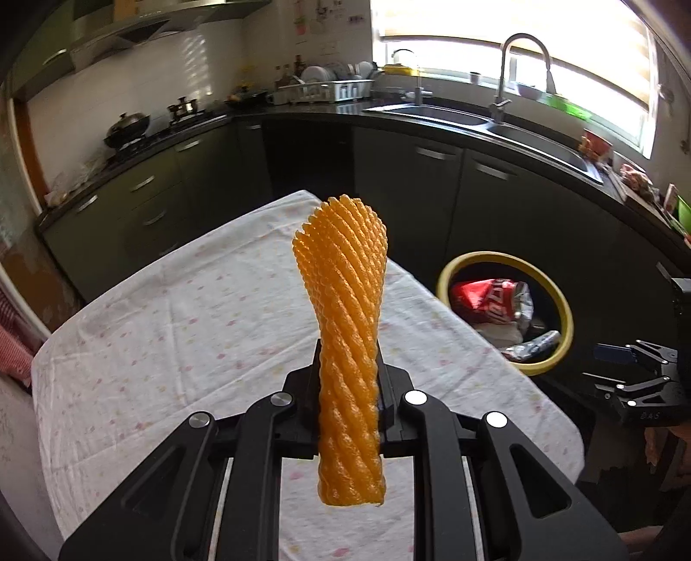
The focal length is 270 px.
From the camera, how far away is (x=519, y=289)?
33.4cm

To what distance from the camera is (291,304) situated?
29.7 cm

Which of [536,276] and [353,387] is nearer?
[353,387]

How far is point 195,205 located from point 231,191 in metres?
0.244

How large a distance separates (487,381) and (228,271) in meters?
0.341

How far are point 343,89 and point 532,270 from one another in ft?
3.750

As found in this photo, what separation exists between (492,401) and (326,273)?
0.206 meters

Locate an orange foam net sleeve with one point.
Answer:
(346, 302)

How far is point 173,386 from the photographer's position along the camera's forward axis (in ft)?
0.730

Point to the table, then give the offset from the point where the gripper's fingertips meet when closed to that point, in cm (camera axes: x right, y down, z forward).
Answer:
(173,328), offset (-20.7, 1.9, 14.5)

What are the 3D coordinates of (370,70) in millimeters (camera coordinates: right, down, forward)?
(141, -1086, 1019)

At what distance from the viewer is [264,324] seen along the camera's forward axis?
0.913ft

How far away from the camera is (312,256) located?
117 mm

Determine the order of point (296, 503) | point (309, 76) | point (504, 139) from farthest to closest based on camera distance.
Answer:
point (309, 76) → point (504, 139) → point (296, 503)

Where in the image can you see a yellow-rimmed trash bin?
[562,302]

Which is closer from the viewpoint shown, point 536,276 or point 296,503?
point 296,503

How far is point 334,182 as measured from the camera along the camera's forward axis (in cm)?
102.4

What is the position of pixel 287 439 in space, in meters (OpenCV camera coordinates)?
(-0.016, 0.044, 0.065)

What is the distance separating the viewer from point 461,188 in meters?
0.671

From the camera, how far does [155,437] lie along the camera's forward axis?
0.180 meters

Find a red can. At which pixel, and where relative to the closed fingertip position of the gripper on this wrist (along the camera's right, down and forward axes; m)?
(484, 298), offset (0.209, -0.015, 0.222)
